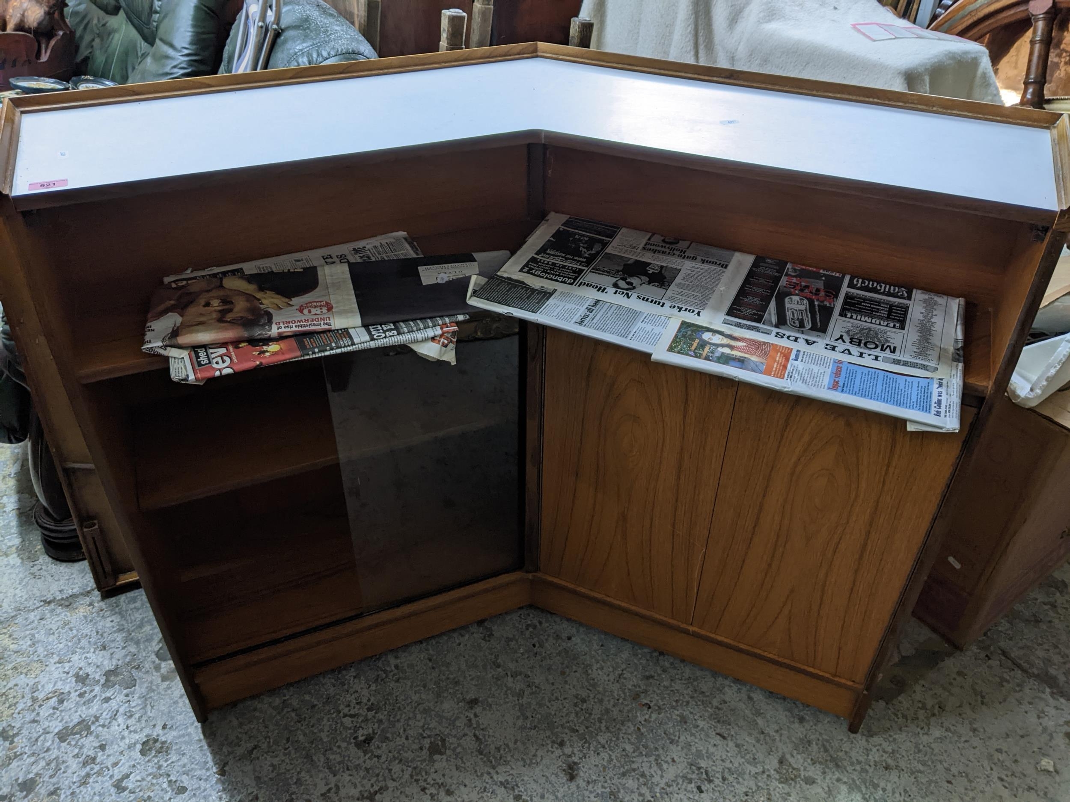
From where the picture was taken, the white laminate top @ (544, 110) is about 1.43 m away.
In real life, the white laminate top @ (544, 110) is about 1.38 m long.
